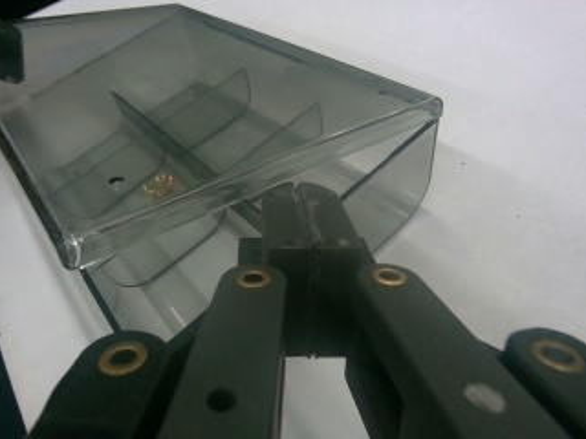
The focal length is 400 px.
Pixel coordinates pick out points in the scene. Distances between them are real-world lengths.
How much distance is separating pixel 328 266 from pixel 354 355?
0.061 feet

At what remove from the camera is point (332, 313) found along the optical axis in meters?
0.082

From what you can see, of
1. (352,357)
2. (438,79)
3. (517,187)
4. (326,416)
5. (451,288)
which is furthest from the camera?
(438,79)

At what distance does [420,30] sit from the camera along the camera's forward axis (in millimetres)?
256

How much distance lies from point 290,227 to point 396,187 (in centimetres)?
6.6

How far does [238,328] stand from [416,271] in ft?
0.346

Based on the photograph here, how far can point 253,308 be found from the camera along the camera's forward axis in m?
0.065

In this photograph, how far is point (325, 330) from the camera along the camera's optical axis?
0.083 m

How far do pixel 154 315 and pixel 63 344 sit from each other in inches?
1.65

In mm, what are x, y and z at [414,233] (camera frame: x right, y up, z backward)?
(48, -5, -161)

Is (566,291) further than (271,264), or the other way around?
(566,291)

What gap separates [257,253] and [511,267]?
4.01 inches

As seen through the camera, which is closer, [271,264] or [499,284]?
[271,264]

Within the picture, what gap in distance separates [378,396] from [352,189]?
6.2 centimetres

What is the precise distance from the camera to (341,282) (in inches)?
3.17

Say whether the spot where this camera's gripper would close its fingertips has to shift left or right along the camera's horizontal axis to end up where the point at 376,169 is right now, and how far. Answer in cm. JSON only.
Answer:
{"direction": "right", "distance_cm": 2.4}

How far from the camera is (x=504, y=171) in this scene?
17.3cm

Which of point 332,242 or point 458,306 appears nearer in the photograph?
point 332,242

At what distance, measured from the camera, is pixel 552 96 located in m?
0.198

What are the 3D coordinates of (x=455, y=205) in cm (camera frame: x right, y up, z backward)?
(6.6, 0.6, -16.6)

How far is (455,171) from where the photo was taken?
17.8 centimetres

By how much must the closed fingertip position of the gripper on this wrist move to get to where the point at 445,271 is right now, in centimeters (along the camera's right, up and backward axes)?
(5.4, -1.3, -3.6)

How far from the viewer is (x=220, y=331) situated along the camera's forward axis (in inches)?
2.32

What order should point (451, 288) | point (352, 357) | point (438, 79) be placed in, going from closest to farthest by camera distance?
1. point (352, 357)
2. point (451, 288)
3. point (438, 79)

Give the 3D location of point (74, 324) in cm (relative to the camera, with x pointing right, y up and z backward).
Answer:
(-9.2, -4.4, -16.2)

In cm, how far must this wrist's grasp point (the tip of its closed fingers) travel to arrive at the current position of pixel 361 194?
2.7

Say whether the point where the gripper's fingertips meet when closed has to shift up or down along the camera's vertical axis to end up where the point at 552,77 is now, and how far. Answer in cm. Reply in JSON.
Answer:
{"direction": "up", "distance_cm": 7.7}
